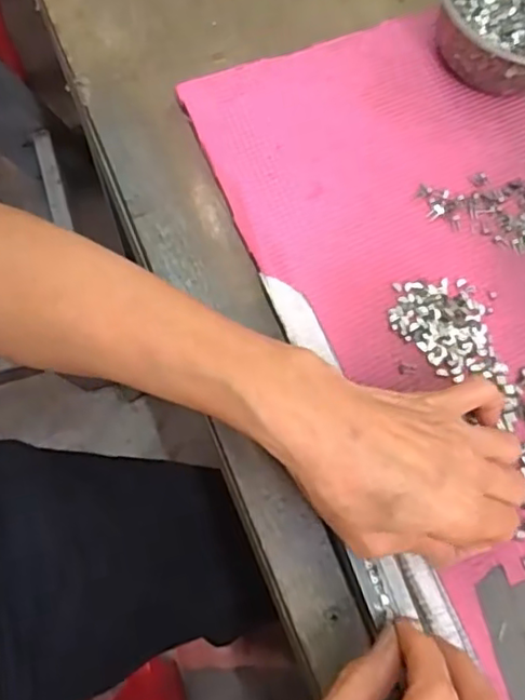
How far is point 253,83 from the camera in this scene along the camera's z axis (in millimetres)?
422

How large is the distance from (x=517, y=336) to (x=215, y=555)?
13.14 inches

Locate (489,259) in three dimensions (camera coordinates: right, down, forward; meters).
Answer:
(0.140, -0.056, 0.404)

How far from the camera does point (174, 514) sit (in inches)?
23.44

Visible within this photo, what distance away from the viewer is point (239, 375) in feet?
0.95

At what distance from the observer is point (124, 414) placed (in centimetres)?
107.0

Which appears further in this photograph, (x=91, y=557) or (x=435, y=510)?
(x=91, y=557)

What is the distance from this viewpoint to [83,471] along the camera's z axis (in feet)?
1.90

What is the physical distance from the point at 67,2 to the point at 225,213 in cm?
19.0

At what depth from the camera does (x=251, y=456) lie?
1.238 feet

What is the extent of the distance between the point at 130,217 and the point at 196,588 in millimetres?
334

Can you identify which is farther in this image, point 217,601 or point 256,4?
point 217,601

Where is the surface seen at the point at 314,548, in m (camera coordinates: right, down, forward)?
(0.028, 0.105, 0.366)

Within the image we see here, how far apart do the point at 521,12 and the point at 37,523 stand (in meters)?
0.52

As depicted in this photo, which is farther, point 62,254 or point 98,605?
point 98,605

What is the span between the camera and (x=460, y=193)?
1.355 feet

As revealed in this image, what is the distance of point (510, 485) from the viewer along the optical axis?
332 millimetres

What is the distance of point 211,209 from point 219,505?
299mm

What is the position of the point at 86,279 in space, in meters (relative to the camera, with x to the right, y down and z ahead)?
(-0.080, -0.033, 0.297)

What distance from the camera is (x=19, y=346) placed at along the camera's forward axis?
0.31m

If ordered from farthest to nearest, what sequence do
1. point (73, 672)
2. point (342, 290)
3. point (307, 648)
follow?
point (73, 672)
point (342, 290)
point (307, 648)

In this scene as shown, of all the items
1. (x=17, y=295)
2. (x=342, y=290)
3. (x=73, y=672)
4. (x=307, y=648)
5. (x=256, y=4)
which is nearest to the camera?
(x=17, y=295)

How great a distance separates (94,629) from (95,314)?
1.175ft
